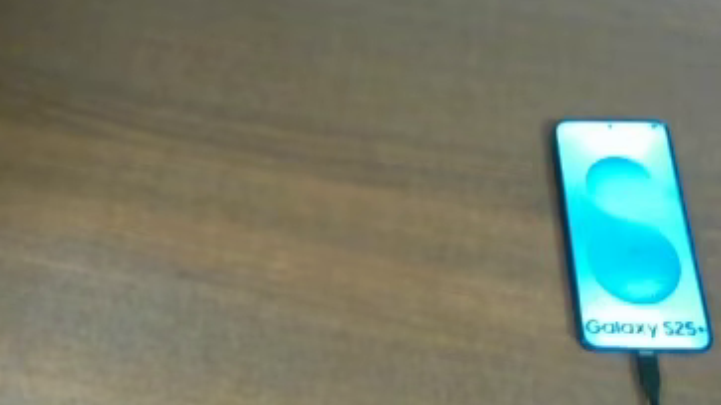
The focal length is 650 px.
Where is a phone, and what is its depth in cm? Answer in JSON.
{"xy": [628, 235], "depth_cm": 40.1}
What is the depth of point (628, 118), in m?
0.438
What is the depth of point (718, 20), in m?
0.467
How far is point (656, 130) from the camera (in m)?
0.429
